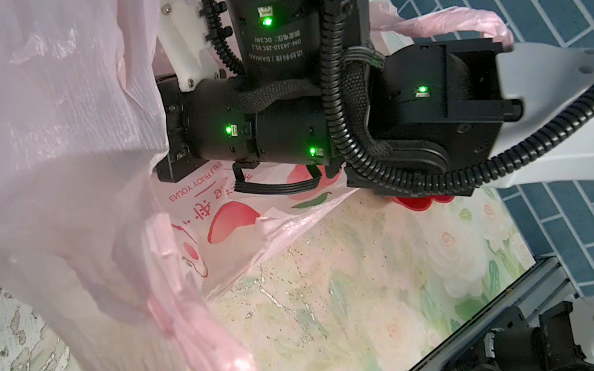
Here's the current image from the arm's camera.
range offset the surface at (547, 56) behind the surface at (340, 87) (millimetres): 35
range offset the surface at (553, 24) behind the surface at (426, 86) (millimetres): 487
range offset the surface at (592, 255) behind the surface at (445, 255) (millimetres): 137
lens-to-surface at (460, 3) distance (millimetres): 804
